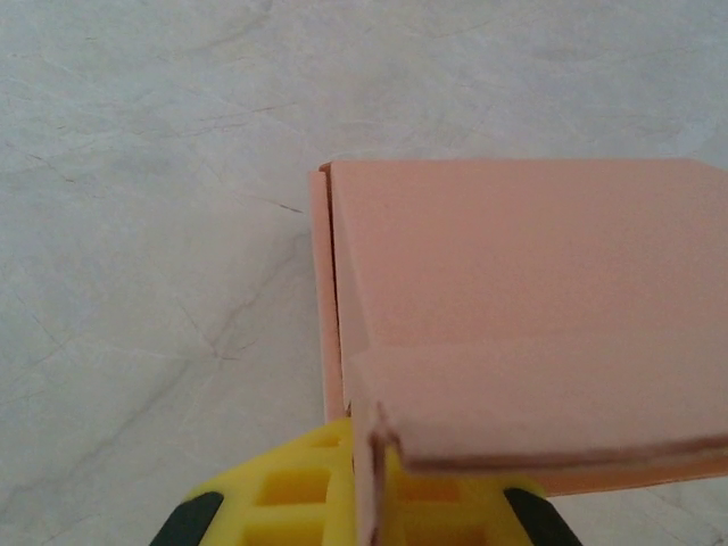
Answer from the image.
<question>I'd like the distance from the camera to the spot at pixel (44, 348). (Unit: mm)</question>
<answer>approx. 154 mm</answer>
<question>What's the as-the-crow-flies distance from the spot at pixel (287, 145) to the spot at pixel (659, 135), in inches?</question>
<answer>approx. 8.0 in</answer>
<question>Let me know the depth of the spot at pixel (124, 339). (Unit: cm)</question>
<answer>approx. 15.9 cm</answer>
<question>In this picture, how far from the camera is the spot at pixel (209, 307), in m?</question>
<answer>approx. 0.168 m</answer>
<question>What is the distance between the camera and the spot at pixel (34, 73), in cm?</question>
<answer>approx. 20.6 cm</answer>
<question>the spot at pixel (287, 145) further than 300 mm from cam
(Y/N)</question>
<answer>N</answer>
